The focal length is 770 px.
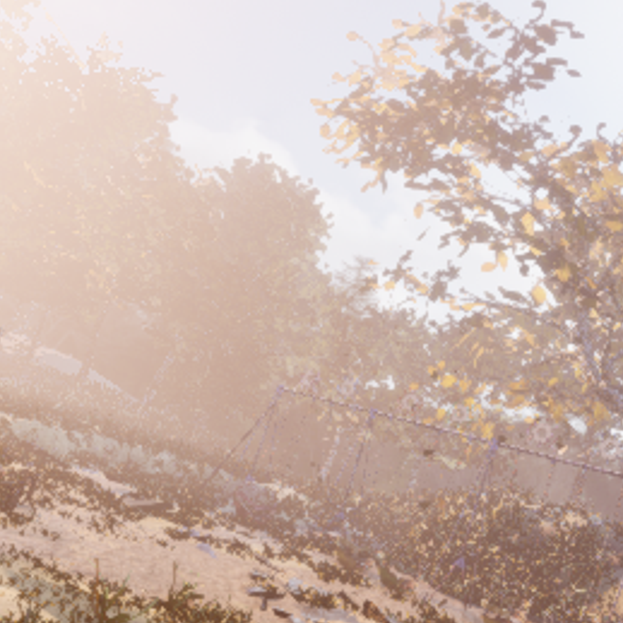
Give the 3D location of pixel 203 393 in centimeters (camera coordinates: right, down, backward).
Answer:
(-850, 661, -6063)

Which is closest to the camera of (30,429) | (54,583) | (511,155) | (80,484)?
(54,583)

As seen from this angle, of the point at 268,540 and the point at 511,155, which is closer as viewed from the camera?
the point at 268,540

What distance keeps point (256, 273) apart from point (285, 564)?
56731 millimetres

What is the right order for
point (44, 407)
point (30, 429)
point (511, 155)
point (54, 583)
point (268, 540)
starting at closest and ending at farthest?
point (54, 583)
point (268, 540)
point (30, 429)
point (511, 155)
point (44, 407)

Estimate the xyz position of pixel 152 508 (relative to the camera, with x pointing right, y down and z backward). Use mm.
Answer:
(-5376, 6762, -25910)

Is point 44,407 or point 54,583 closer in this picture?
point 54,583

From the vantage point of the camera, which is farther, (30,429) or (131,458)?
(131,458)

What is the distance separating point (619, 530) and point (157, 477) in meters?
22.0

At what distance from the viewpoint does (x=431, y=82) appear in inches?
1343

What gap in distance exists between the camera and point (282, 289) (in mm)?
70656

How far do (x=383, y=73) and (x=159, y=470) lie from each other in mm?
23194

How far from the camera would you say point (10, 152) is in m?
73.4

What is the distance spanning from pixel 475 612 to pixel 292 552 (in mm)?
7276

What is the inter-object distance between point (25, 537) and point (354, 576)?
13.0 meters

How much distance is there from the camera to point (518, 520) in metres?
33.0

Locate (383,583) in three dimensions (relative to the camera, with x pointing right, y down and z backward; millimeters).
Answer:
(2605, 9801, -27101)

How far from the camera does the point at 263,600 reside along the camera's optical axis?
17538 mm

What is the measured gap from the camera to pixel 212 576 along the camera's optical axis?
1921 cm

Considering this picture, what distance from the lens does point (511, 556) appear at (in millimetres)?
32190

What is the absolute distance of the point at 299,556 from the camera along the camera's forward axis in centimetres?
2714

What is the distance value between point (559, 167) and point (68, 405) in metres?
39.9

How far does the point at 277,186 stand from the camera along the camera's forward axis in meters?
77.3
